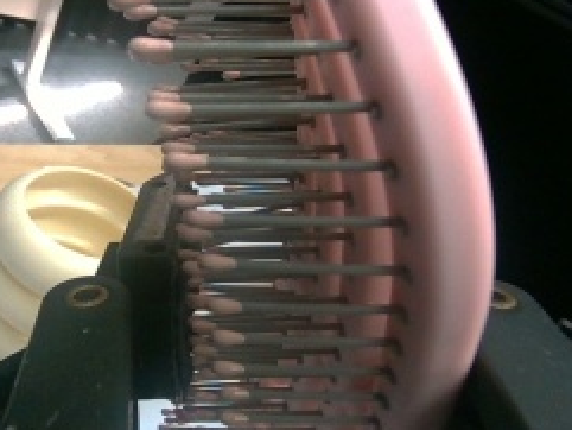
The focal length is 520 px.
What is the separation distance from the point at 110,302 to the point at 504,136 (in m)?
1.24

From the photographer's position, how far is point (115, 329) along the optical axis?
0.07m

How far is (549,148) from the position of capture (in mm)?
1148

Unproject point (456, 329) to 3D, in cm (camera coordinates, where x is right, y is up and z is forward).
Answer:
(2.0, -1.3, 6.5)

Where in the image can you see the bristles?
(267, 222)

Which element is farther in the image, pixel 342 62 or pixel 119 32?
pixel 119 32

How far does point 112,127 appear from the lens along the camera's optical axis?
180.7cm

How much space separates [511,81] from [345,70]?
1229 millimetres

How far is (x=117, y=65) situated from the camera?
224.5cm

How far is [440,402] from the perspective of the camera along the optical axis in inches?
2.79

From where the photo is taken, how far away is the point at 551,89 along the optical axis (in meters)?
1.12

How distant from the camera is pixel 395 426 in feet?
0.24

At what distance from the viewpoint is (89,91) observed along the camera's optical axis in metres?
1.91

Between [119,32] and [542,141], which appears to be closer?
[542,141]

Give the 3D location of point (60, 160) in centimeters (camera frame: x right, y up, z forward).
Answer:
(-23.2, 5.6, 50.4)

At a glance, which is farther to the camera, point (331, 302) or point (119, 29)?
point (119, 29)

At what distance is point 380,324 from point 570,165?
3.955ft

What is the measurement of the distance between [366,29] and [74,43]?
8.026ft
